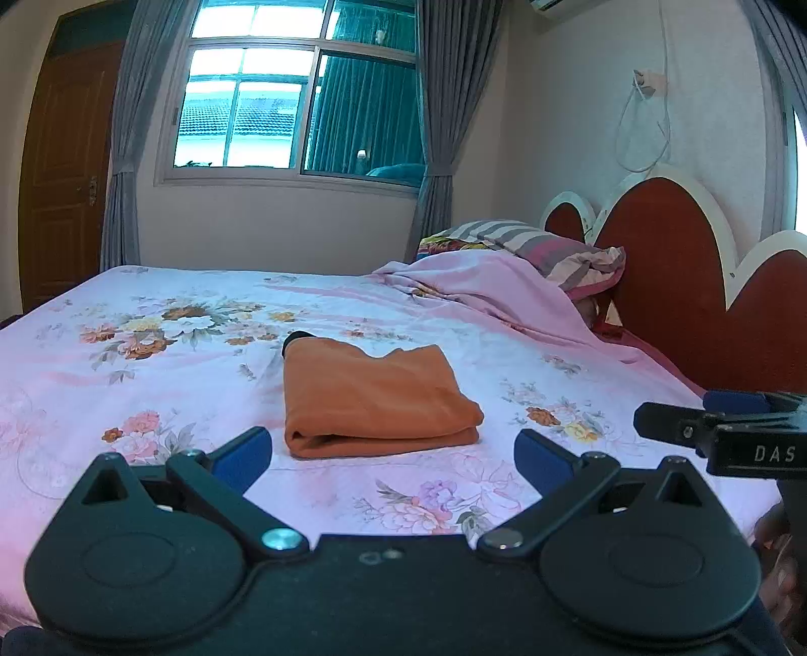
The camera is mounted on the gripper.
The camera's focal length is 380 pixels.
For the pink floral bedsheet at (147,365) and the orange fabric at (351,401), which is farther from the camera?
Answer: the pink floral bedsheet
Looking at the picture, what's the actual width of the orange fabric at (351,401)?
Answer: Something like 24.3 centimeters.
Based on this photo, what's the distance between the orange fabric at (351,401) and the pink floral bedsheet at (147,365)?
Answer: approx 41.2 centimeters
